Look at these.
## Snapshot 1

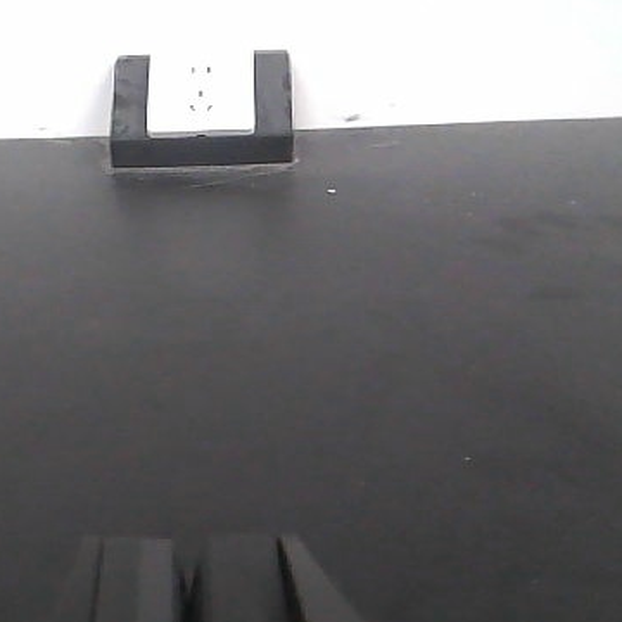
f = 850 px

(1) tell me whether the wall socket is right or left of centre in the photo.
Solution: left
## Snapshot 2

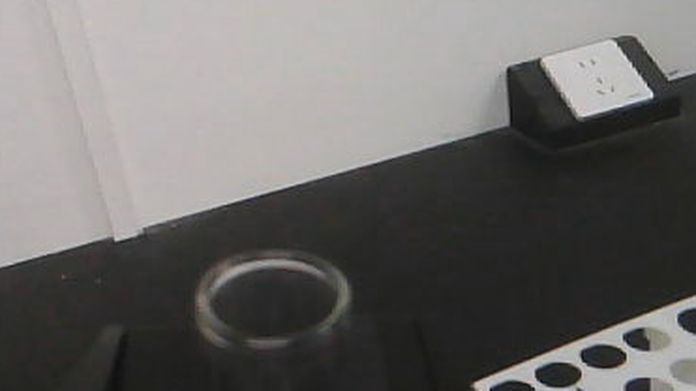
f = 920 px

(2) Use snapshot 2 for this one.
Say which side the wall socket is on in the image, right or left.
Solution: right
